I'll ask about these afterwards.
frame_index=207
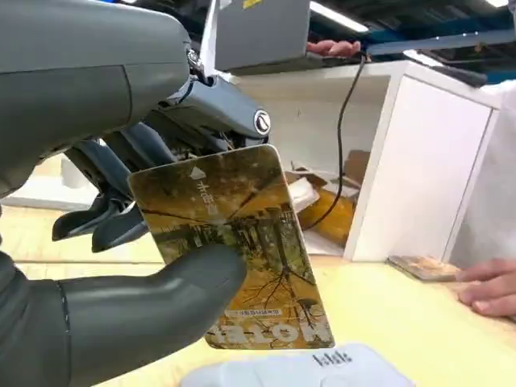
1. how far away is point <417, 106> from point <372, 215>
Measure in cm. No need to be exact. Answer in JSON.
{"value_cm": 14}
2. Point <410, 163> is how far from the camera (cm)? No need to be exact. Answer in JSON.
{"value_cm": 45}
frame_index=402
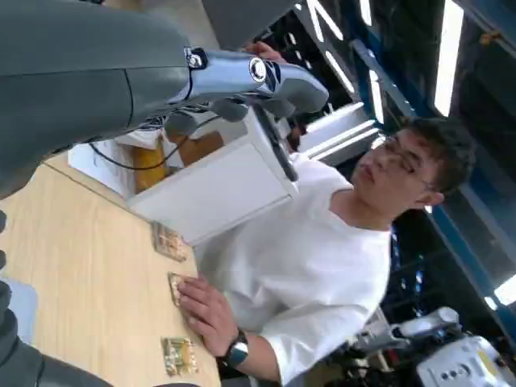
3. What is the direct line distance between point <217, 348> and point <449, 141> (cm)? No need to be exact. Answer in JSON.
{"value_cm": 59}
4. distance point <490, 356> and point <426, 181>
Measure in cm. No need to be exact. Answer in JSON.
{"value_cm": 136}
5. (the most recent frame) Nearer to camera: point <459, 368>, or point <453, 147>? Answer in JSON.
{"value": "point <453, 147>"}
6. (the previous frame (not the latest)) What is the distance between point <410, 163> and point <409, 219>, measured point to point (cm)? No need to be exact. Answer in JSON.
{"value_cm": 8}
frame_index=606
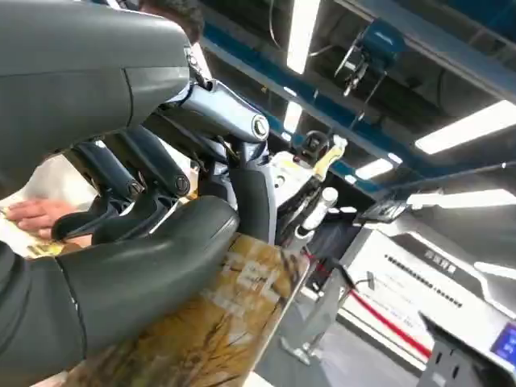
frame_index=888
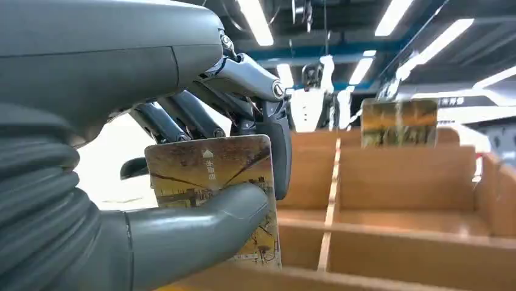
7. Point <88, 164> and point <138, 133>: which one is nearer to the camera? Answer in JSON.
{"value": "point <88, 164>"}
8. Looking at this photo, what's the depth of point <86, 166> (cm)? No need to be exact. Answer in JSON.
{"value_cm": 56}
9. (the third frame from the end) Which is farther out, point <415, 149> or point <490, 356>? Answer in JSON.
{"value": "point <490, 356>"}
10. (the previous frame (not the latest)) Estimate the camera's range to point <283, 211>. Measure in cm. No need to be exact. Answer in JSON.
{"value_cm": 213}
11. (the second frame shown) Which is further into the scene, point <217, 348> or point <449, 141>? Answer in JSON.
{"value": "point <449, 141>"}
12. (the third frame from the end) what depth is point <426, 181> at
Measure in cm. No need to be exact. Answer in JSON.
{"value_cm": 75}
